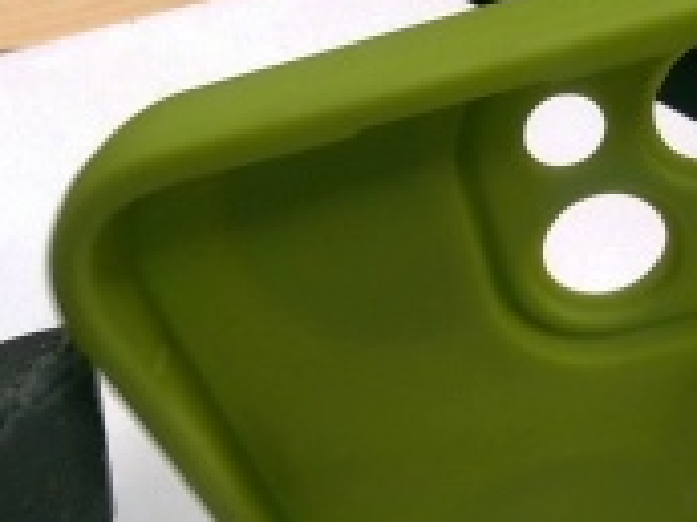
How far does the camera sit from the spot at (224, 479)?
9.2 centimeters
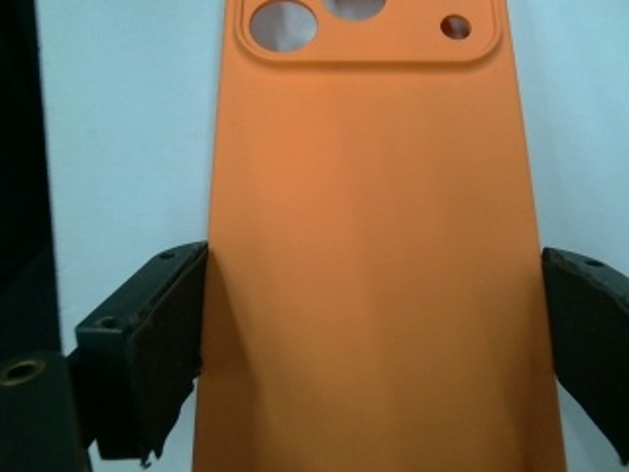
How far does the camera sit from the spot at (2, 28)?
19.8 centimeters
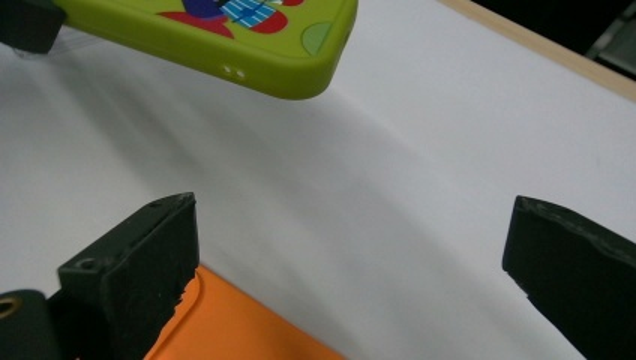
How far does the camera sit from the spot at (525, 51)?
29.6 centimeters
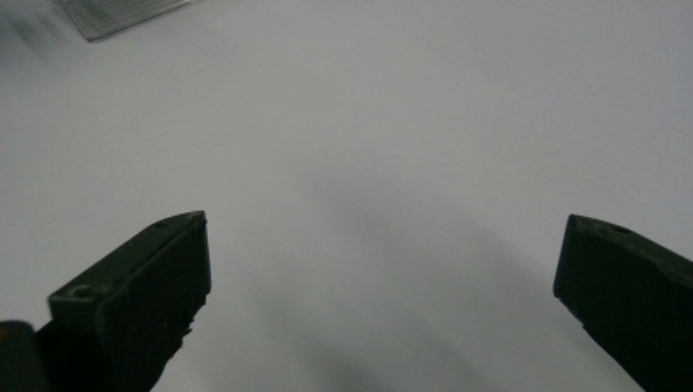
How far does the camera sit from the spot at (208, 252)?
9.1 centimeters
